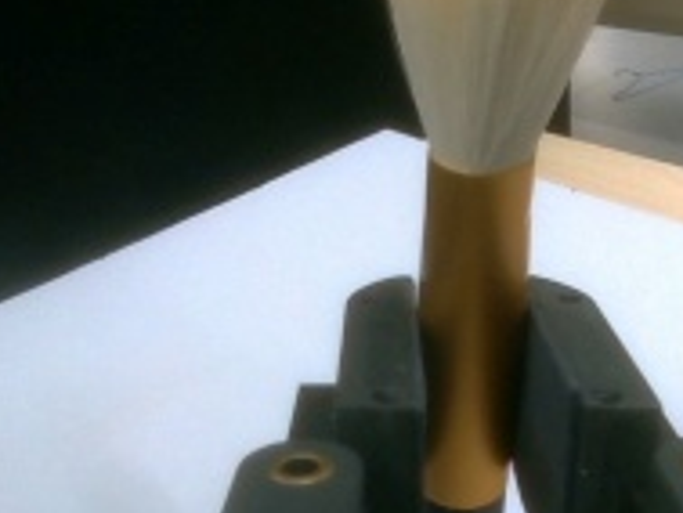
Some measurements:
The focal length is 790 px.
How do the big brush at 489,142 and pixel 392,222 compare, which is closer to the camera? The big brush at 489,142.
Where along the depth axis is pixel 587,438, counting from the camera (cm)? 7.3 centimeters.
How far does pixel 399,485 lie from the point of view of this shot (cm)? 7.5 centimeters.
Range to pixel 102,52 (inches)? 27.5 inches.
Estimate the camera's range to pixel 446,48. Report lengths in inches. 3.2 inches.
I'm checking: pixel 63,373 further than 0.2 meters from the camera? Yep.
